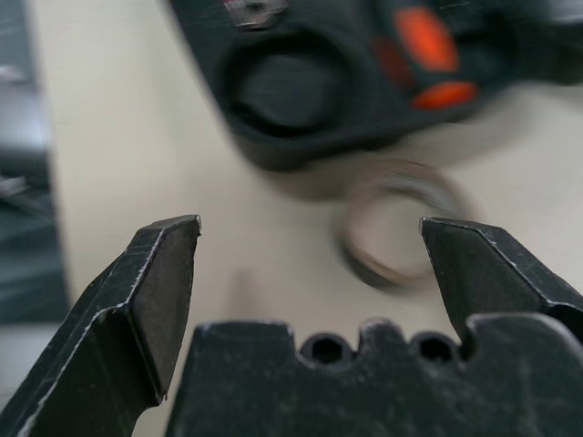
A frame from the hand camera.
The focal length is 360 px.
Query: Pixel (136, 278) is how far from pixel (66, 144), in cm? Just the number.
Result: 12.2
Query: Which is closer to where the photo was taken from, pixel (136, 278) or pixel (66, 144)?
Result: pixel (136, 278)
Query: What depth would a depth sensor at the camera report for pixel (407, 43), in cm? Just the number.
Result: 15.4
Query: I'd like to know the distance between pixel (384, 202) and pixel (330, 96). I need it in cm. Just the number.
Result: 4.9
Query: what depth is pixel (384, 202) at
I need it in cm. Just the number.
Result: 13.8
